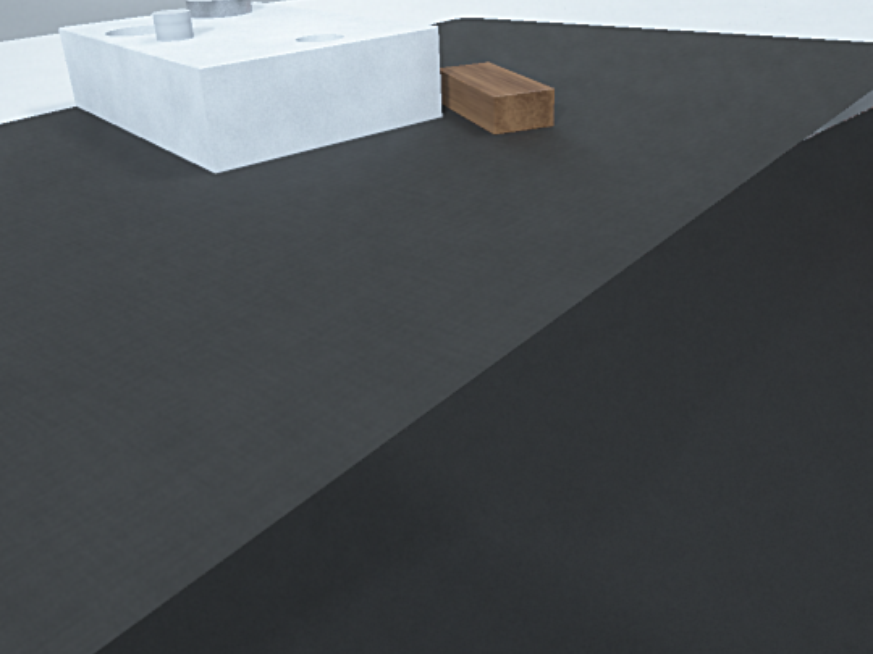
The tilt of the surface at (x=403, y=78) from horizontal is 90°.
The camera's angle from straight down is 62°.
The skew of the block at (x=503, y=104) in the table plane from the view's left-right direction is 70°.
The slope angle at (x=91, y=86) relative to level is 90°.
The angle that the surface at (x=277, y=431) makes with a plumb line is 90°.
